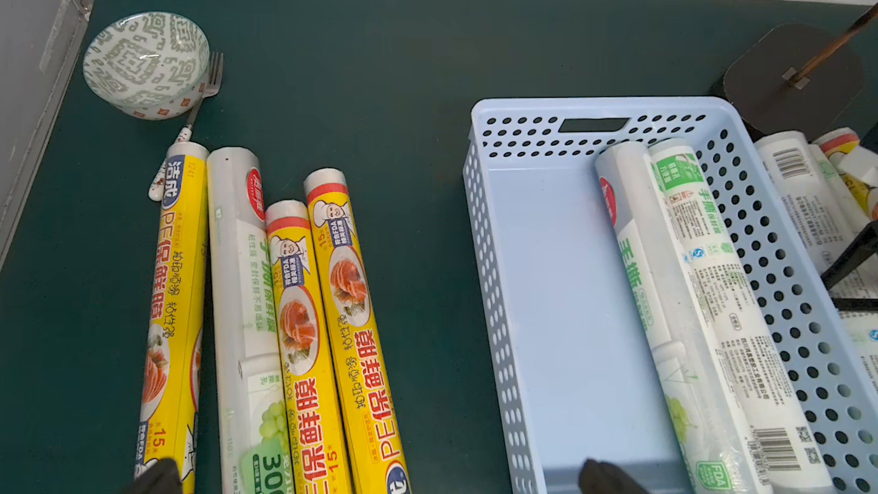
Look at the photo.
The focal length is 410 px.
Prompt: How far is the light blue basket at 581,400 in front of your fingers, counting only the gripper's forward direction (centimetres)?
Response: About 19.3 cm

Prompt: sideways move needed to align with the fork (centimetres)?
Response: 18.8 cm to the left

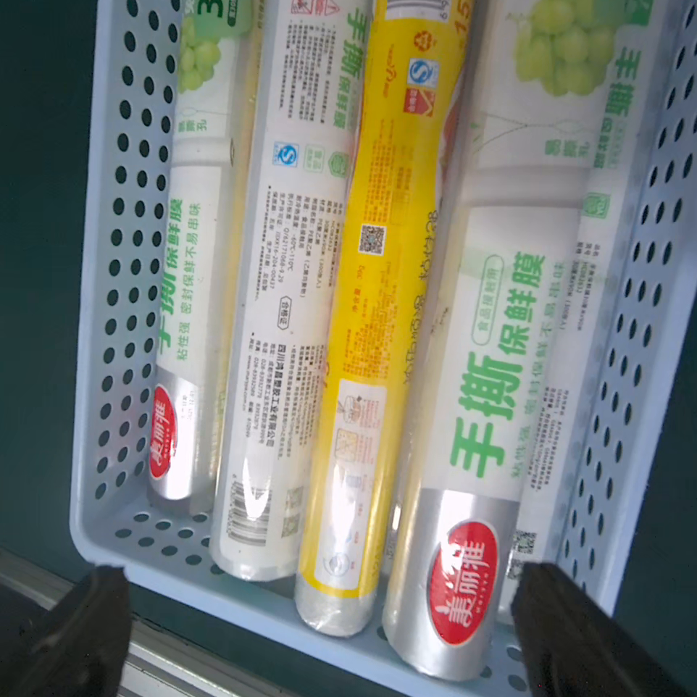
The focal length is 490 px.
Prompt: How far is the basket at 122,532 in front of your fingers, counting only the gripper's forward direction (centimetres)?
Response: About 13.1 cm

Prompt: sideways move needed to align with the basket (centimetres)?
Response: 11.1 cm to the left

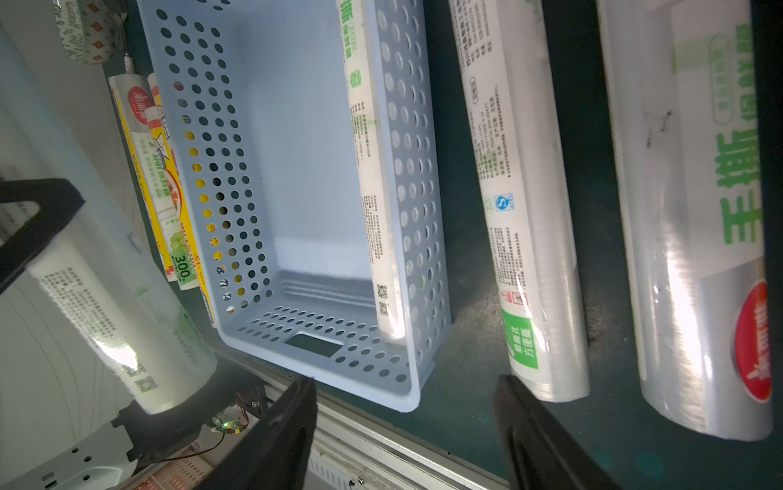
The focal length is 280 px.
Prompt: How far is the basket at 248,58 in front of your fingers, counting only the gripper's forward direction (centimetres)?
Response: About 29.5 cm

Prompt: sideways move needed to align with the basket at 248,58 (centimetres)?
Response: 17.5 cm to the left

